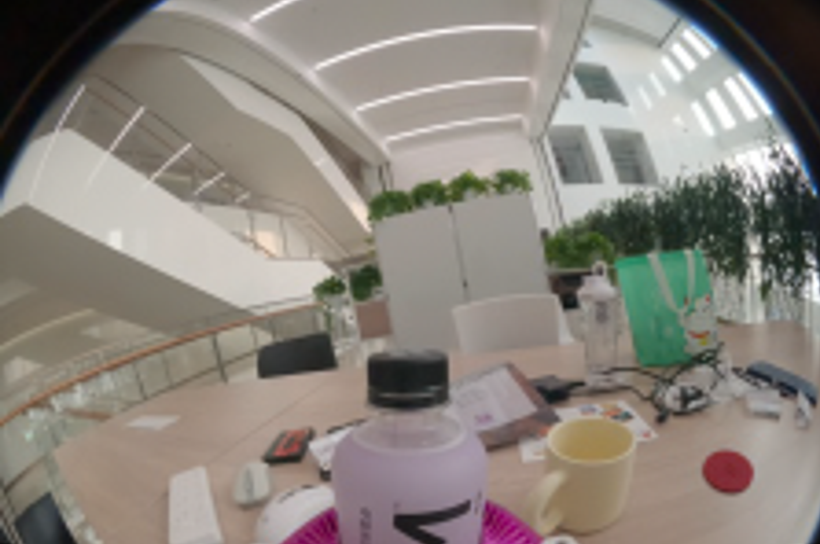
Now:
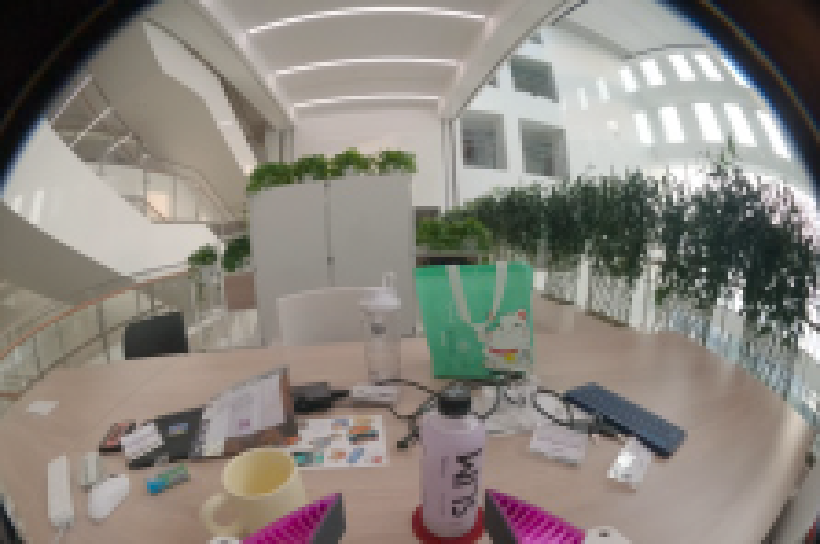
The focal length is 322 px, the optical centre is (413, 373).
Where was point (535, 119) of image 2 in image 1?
[613, 126]
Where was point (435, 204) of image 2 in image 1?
[544, 226]
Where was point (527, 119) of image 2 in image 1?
[606, 127]
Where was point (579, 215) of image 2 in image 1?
[685, 218]
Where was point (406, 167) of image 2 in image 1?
[522, 186]
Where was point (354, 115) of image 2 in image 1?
[447, 144]
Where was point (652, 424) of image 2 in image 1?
[805, 384]
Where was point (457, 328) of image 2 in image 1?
[663, 315]
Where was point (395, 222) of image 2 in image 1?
[524, 241]
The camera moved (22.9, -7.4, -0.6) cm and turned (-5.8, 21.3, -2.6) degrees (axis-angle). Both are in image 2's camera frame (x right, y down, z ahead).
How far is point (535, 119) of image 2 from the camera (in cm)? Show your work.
Match in image 1: (613, 126)
Lens distortion: too large to triangulate
Estimated depth ≈ 515.9 cm
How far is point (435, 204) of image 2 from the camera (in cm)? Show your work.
Match in image 1: (544, 226)
Lens distortion: too large to triangulate
Estimated depth ≈ 668.3 cm
